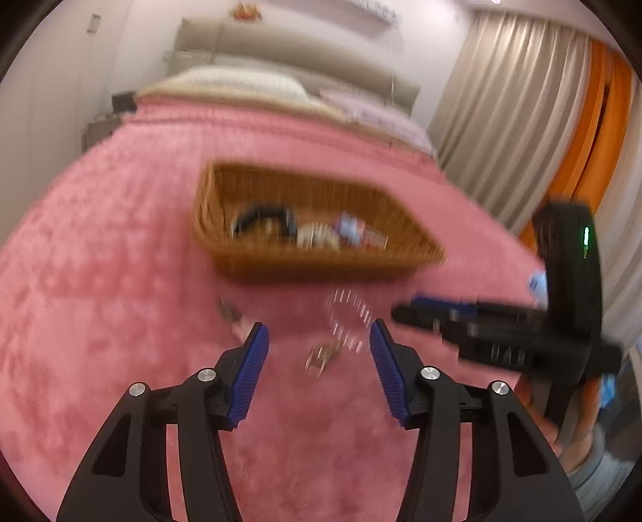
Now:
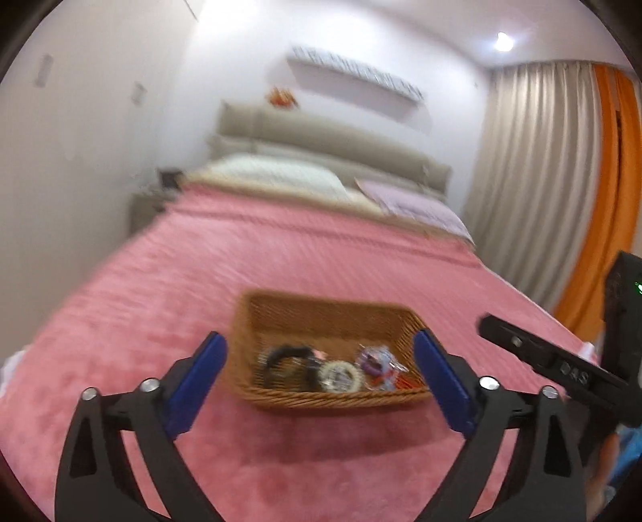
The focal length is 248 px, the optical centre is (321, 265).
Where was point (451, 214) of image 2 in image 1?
[416, 128]
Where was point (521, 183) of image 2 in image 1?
[491, 114]
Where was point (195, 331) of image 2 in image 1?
[157, 213]
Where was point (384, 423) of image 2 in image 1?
[369, 296]
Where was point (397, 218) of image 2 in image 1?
[360, 125]
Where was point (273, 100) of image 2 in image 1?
[236, 14]
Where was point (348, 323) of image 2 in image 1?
[321, 197]
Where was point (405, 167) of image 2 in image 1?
[371, 82]
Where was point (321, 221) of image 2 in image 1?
[283, 123]
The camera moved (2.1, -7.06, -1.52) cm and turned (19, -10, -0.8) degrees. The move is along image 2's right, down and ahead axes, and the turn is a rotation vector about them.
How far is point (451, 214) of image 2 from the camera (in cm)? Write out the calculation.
Match in image 1: (416, 128)
Lens distortion: too large to triangulate
Depth by eye ≈ 144.4 cm
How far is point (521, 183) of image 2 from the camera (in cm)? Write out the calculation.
Match in image 1: (491, 114)
Lens distortion: too large to triangulate
Depth by eye ≈ 146.6 cm
